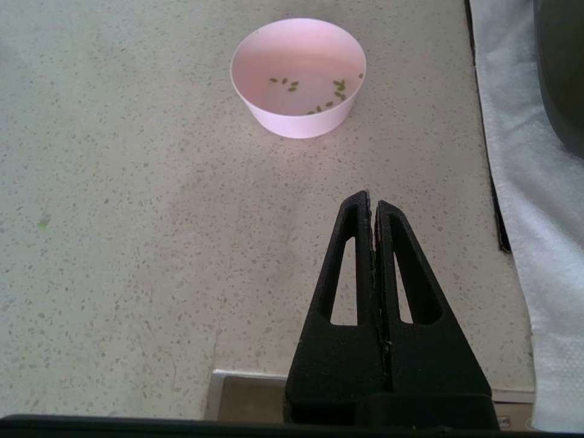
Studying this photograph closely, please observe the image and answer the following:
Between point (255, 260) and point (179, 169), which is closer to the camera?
point (255, 260)

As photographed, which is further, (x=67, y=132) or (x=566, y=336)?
(x=67, y=132)

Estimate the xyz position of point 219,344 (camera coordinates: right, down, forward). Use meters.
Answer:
(-0.052, 0.091, 0.296)

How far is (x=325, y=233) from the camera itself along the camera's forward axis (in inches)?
12.86

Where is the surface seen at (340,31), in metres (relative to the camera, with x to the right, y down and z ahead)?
(0.047, -0.176, 0.371)

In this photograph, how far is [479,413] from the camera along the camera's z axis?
0.212 feet

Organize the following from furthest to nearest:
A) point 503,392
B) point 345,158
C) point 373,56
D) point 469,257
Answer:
point 373,56 > point 345,158 > point 469,257 > point 503,392

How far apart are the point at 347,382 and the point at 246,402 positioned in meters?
0.230

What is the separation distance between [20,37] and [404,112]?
1.393 ft

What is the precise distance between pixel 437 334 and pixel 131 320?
280 mm

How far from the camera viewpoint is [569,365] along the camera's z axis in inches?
10.32

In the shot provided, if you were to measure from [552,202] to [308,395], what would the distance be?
0.325 m

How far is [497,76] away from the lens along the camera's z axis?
0.381 meters

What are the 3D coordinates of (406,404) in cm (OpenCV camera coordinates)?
(1.9, 3.1, 6.5)

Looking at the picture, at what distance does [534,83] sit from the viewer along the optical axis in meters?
0.370

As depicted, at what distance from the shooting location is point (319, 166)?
356 mm

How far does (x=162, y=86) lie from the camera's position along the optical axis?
1.364 feet

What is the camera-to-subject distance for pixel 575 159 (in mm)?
329

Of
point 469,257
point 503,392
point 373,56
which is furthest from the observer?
point 373,56

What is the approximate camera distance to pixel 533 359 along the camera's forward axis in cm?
26.9

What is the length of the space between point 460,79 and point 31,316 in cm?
43.8

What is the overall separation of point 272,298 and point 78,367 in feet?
0.480

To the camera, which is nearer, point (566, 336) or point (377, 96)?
point (566, 336)
